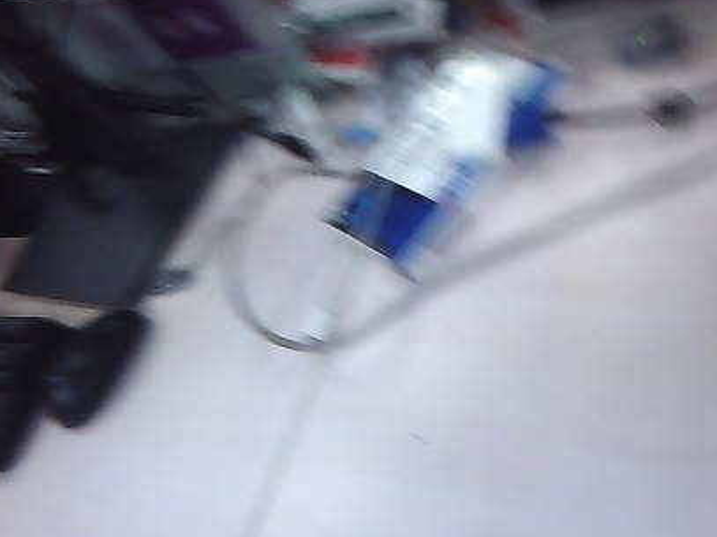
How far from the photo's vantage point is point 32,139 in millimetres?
926

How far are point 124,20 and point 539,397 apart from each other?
1.665 feet

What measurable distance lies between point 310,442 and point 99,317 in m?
0.261

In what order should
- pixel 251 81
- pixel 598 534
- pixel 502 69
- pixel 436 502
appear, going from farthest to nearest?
pixel 251 81 > pixel 502 69 > pixel 436 502 > pixel 598 534

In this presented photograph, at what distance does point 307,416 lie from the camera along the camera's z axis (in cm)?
54.3

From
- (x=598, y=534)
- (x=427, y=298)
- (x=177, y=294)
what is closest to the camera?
(x=598, y=534)

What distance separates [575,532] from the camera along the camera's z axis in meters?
0.405

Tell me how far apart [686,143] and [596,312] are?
13.0 centimetres

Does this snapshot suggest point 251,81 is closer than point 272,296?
No

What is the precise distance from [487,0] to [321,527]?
431 millimetres

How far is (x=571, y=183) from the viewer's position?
54.0cm

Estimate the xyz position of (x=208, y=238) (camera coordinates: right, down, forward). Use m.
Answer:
(-0.134, -0.027, 0.725)

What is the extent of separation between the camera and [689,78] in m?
0.538

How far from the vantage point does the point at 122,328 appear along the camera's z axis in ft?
2.216

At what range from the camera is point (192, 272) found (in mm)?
708

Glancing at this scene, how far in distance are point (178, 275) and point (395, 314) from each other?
0.795ft

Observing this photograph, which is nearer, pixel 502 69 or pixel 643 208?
pixel 643 208

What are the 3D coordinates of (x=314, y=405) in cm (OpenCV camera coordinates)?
(-3.0, 9.4, 54.6)

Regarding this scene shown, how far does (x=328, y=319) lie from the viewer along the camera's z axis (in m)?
0.583

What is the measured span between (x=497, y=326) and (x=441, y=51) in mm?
288

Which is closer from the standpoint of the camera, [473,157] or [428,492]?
[428,492]

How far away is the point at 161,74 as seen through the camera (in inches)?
30.93

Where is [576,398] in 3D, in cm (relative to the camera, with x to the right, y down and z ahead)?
(12.4, 7.4, 44.7)
